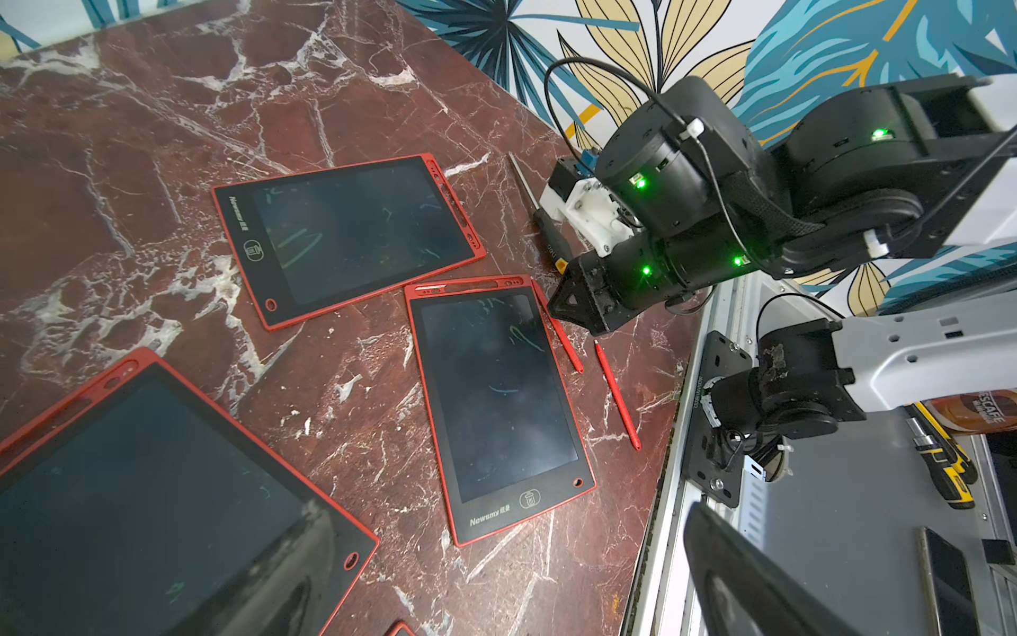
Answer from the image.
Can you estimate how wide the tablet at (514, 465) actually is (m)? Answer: 0.141 m.
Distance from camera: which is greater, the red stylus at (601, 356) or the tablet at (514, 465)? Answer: The red stylus.
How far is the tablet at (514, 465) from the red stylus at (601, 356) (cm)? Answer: 15.7 cm.
